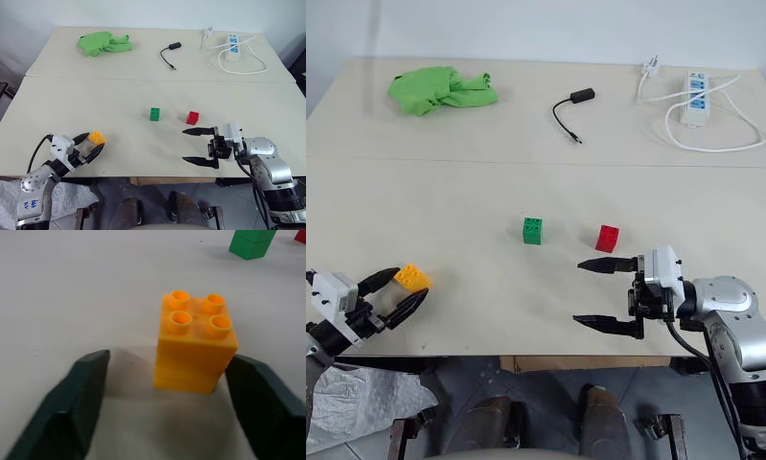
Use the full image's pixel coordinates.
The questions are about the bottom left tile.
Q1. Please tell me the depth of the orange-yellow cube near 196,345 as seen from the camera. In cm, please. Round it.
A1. It's roughly 7 cm from the lens.

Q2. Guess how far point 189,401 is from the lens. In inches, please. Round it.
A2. Maybe 4 in.

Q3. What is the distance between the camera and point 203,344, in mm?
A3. Close to 74 mm.

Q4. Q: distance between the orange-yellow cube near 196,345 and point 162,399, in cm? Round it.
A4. The distance is about 4 cm.

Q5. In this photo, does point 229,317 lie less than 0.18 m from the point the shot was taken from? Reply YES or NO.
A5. YES.

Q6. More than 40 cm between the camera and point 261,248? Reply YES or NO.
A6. NO.

